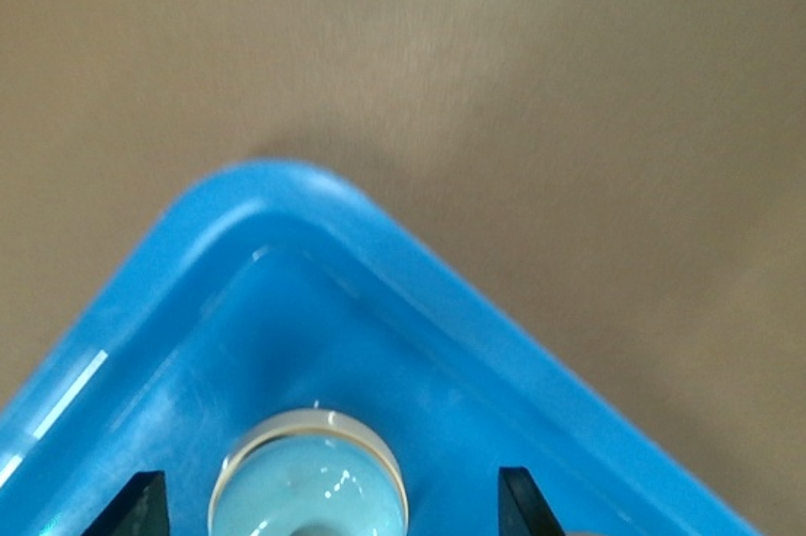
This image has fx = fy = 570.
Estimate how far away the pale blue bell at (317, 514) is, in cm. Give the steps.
Actual size ≈ 5.9 cm
Edge pixels: (207, 514), (407, 514)
Size in pixels = 407 - 207 = 200 px
Depth = focal length · actual size / size in pixels = 570 · 5.9 / 200 = 16.8 cm
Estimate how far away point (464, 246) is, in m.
0.190
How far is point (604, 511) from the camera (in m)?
0.198
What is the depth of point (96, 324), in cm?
14.9
